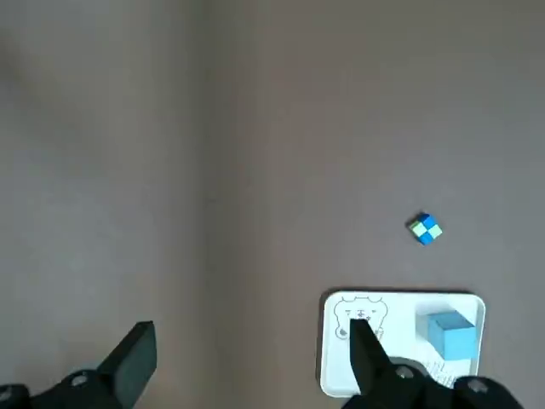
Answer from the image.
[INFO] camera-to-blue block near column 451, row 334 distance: 57 cm.
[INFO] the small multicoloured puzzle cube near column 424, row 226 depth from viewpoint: 59 cm.
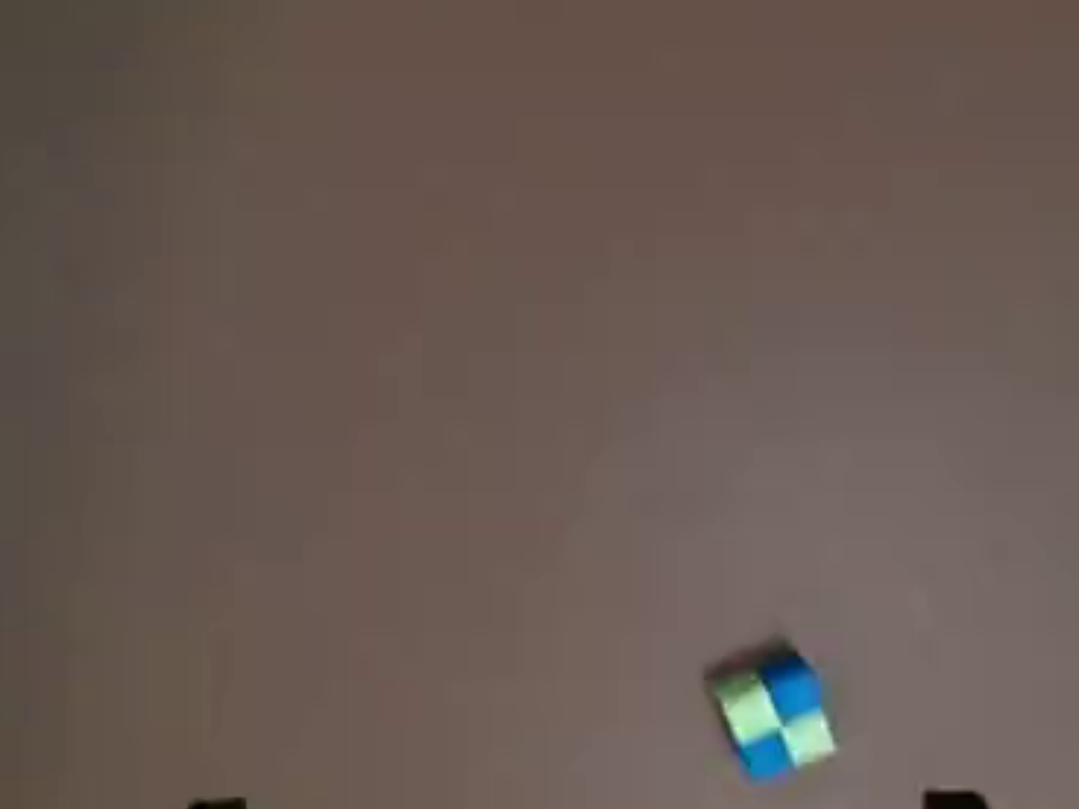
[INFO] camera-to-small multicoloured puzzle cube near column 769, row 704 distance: 48 cm.
